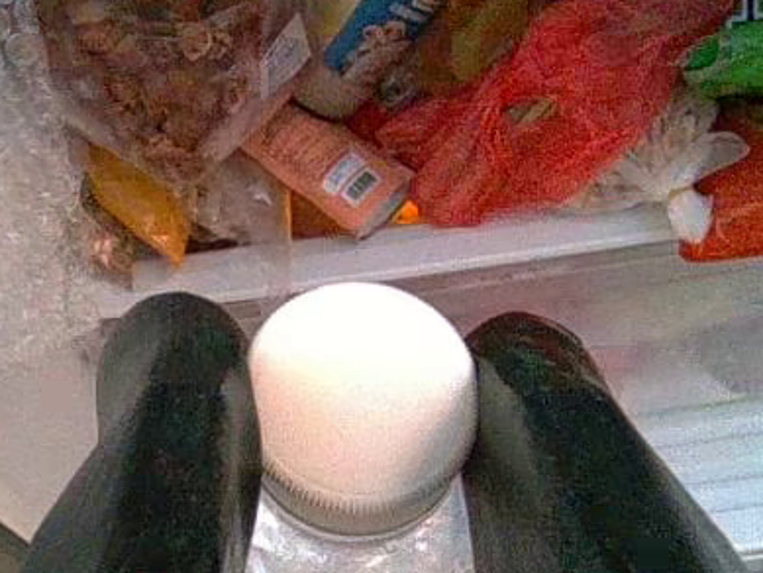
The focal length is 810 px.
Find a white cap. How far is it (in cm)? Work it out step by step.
Position in the image: (363, 375)
Edge pixels: (348, 282), (386, 531)
Size in pixels = sqrt((386 - 348)**2 + (531 - 282)**2) = 252 px
Actual size ~ 2.8 cm
Distance from the camera = focal length * actual size / size in pixels = 810 * 2.8 / 252 = 9.0 cm
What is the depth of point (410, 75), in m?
0.48
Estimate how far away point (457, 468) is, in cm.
9.0
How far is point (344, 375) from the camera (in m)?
0.09
